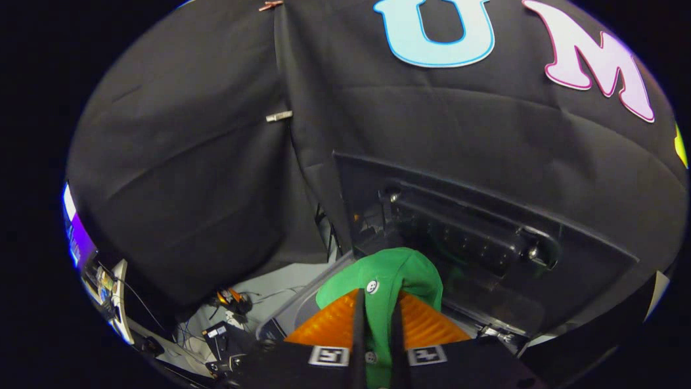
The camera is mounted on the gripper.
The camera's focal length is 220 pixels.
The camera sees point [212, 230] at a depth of 0.849 meters.
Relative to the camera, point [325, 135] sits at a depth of 0.805 meters.
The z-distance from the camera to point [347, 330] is 0.086 meters.
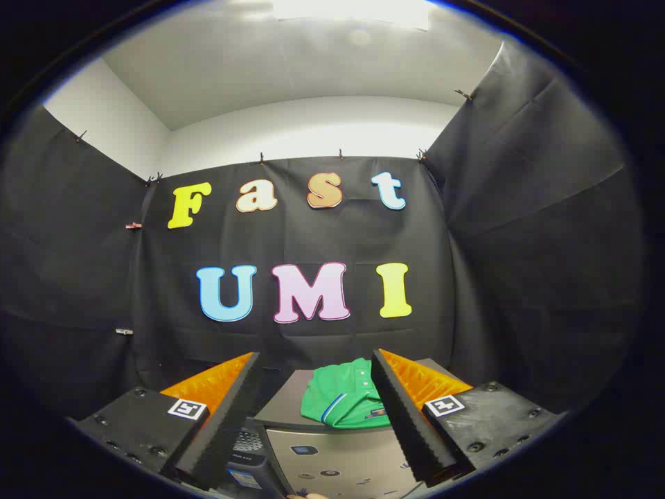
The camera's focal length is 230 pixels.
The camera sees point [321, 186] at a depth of 1.278 meters.
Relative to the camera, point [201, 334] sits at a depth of 0.915 meters.
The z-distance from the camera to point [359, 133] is 1.714 meters.
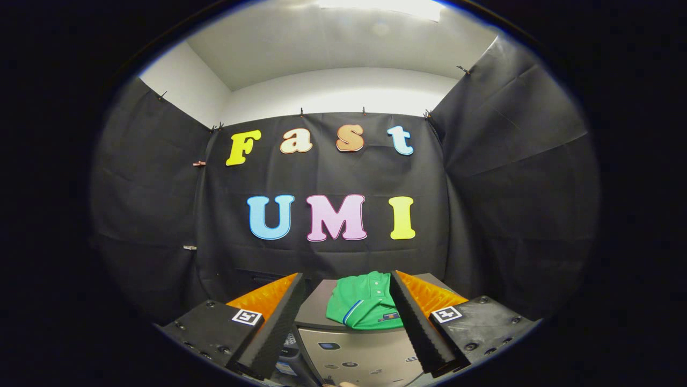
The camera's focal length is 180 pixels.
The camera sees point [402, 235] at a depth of 1.031 meters.
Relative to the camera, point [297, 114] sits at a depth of 1.266 meters.
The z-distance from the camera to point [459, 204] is 0.980 meters.
